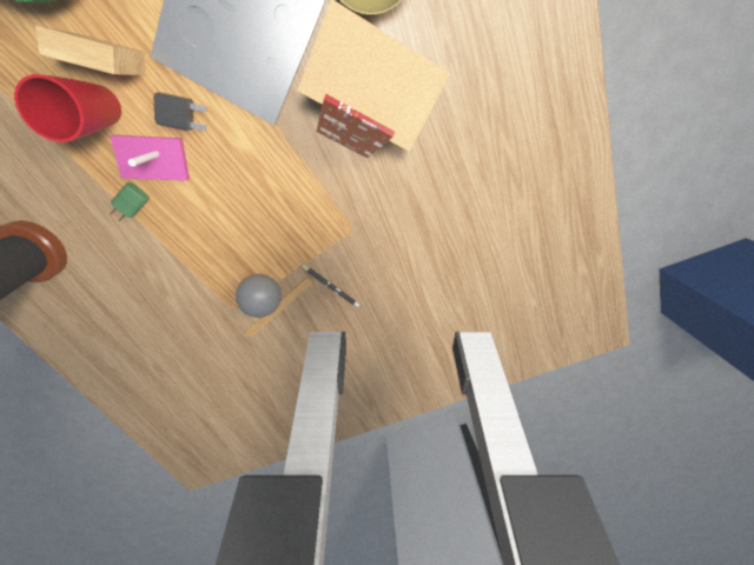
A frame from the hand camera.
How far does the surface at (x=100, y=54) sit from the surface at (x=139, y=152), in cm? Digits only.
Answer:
12.0
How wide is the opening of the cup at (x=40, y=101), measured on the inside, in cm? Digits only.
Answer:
5.8
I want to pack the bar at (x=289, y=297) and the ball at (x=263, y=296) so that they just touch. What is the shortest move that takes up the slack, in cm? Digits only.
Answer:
1.5
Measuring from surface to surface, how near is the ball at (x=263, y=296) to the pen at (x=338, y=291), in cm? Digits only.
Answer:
4.2
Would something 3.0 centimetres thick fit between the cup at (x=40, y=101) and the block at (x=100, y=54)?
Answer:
nope
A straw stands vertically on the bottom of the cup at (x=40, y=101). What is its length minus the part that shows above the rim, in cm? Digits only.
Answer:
8.3
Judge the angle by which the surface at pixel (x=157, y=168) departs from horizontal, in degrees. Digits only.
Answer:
0
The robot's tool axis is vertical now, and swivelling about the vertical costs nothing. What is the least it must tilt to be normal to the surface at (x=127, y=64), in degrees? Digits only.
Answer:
90
